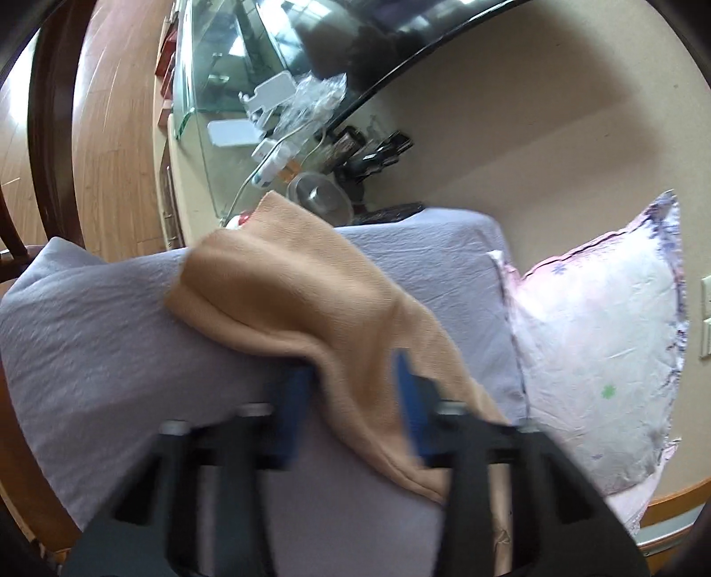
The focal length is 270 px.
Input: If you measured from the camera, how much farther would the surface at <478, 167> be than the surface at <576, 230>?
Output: 3.4 inches
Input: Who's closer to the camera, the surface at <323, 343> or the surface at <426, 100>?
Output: the surface at <323, 343>
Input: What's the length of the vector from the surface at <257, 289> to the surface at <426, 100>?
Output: 22.3 inches
